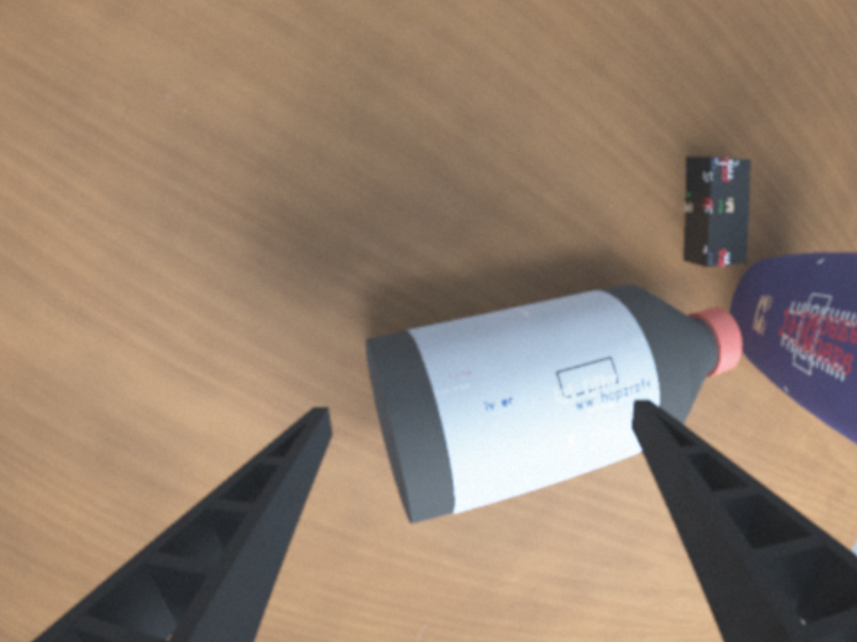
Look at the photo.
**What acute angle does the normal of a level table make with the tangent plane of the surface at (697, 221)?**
approximately 0°

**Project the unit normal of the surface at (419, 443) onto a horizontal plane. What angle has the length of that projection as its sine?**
approximately 20°

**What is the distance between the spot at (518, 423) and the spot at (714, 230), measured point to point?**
approximately 13.9 cm

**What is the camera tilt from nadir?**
approximately 21°

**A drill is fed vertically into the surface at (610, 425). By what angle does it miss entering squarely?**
approximately 1°

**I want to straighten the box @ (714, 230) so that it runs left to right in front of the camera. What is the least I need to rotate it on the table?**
approximately 87°

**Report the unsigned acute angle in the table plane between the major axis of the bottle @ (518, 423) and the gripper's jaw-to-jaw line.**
approximately 5°

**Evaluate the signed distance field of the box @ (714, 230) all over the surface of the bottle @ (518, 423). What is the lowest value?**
approximately 1.9 cm

